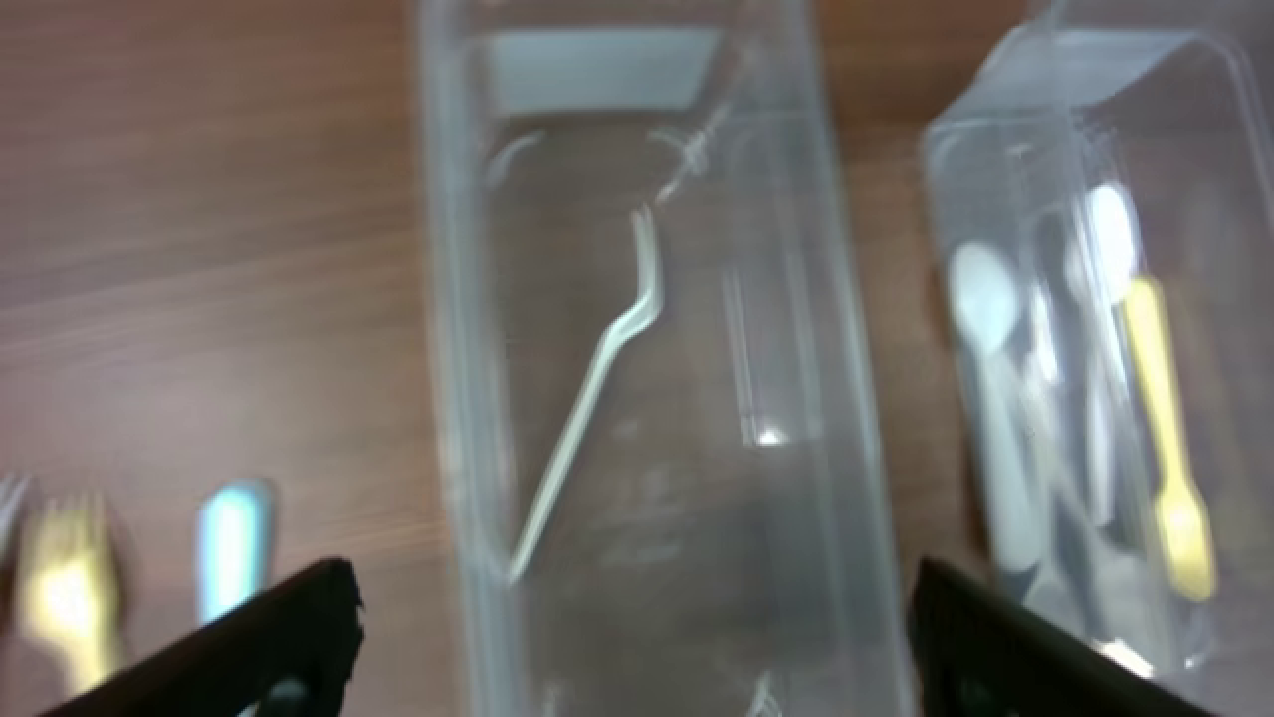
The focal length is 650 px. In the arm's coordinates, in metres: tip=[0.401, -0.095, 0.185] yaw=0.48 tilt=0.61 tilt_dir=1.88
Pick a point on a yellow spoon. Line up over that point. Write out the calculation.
Yellow spoon: at (1179, 500)
Spot straight below the gripper: (581, 498)
Offset right in the picture ≈ 0.290 m
Offset up in the picture ≈ -0.002 m
Picture right, in the arm's axes = (cos(yaw), sin(yaw)) = (cos(0.48), sin(0.48)) = (0.887, 0.462)
Picture up, in the arm's axes = (-sin(yaw), cos(yaw)) = (-0.462, 0.887)
Move = offset right × picture right + offset up × picture up = 0.290 × (0.887, 0.462) + (-0.002) × (-0.462, 0.887) = (0.258, 0.132) m
Target = tip + move = (0.401, -0.095) + (0.258, 0.132) = (0.659, 0.037) m
Distance to move = √(0.258² + 0.132²) = 0.290 m
Lined up to begin with (within 0.02 m)? 0.290 ≥ 0.02, so no
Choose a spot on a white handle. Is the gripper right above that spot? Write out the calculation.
White handle: at (1010, 506)
Spot straight below the gripper: (581, 498)
Offset right in the picture ≈ 0.205 m
Offset up in the picture ≈ -0.005 m
Picture right, in the arm's axes = (cos(yaw), sin(yaw)) = (cos(0.48), sin(0.48)) = (0.887, 0.462)
Picture up, in the arm's axes = (-sin(yaw), cos(yaw)) = (-0.462, 0.887)
Move = offset right × picture right + offset up × picture up = 0.205 × (0.887, 0.462) + (-0.005) × (-0.462, 0.887) = (0.184, 0.090) m
Target = tip + move = (0.401, -0.095) + (0.184, 0.090) = (0.585, -0.005) m
Distance to move = √(0.184² + 0.090²) = 0.205 m
Lined up (within 0.02 m)? 0.205 ≥ 0.02, so no
